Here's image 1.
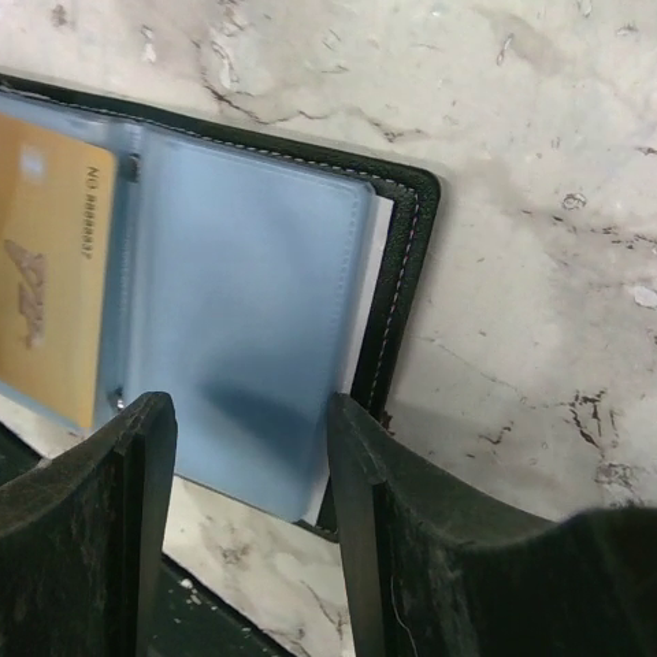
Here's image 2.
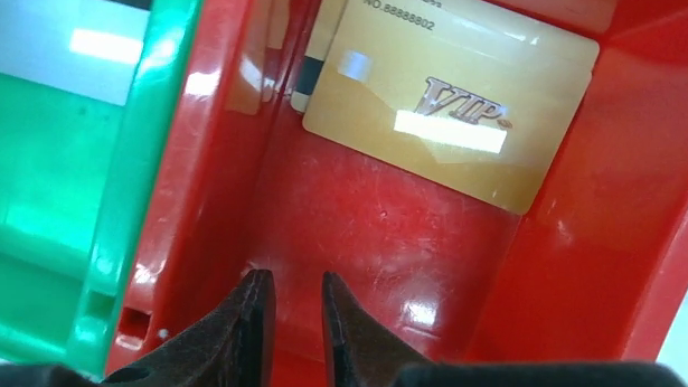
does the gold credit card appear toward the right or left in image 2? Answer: right
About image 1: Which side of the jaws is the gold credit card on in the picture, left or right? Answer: left
